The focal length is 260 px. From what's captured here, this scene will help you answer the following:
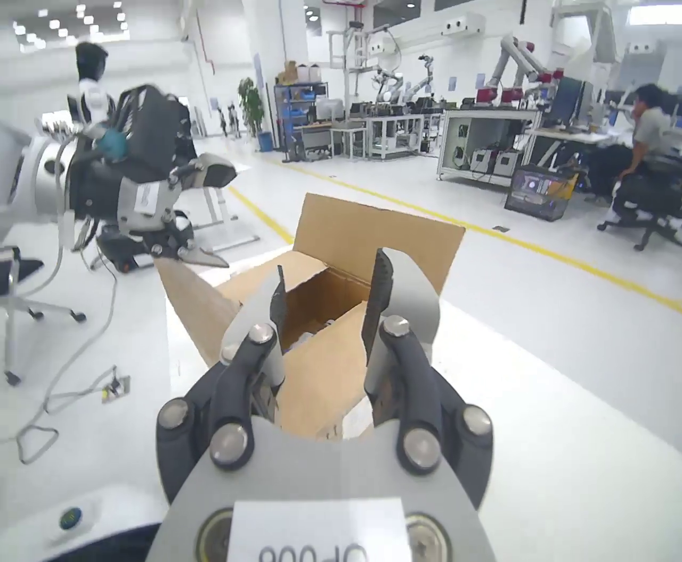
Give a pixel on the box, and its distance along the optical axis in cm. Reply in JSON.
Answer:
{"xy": [327, 295], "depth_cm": 48.5}

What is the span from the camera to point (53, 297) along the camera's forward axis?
1756 millimetres

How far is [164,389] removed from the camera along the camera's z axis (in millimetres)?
1118

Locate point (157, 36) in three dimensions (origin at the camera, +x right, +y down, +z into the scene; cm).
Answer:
(-434.1, -593.6, 591.0)

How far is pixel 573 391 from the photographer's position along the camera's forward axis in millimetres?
381

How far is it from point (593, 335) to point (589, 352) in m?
0.134

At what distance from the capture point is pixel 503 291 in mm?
1507

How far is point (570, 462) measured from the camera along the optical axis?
0.302 m

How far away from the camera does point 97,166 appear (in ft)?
0.769

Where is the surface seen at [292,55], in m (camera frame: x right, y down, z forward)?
(-0.891, -5.046, 5.697)

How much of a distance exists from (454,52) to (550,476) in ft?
25.160

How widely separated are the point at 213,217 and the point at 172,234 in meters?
2.707

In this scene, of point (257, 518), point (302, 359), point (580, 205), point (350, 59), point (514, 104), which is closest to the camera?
point (257, 518)

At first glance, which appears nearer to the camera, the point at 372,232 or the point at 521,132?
the point at 372,232

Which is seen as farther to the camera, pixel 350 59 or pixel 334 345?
pixel 350 59

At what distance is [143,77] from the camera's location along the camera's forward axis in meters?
5.966

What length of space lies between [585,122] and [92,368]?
456.1 centimetres

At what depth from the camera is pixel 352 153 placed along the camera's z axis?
15.950ft
